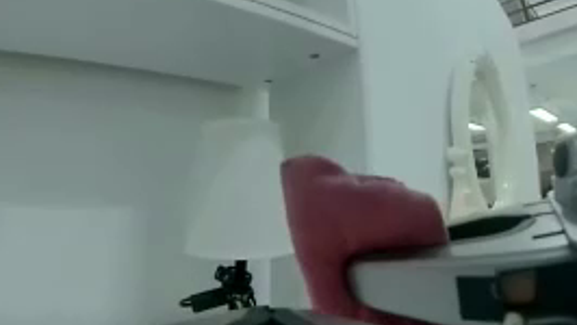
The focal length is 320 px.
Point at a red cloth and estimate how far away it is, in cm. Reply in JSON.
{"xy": [343, 215], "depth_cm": 13.8}
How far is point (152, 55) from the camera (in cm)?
41.0
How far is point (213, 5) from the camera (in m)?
0.296
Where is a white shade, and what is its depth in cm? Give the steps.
Location: (237, 219)
Endpoints: (238, 120), (238, 258)
Apparent size = 258 - 120 = 138 px
True size ≈ 15.7 cm
Depth = focal length × true size / apparent size = 320 × 15.7 / 138 = 36.4 cm
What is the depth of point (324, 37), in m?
0.367
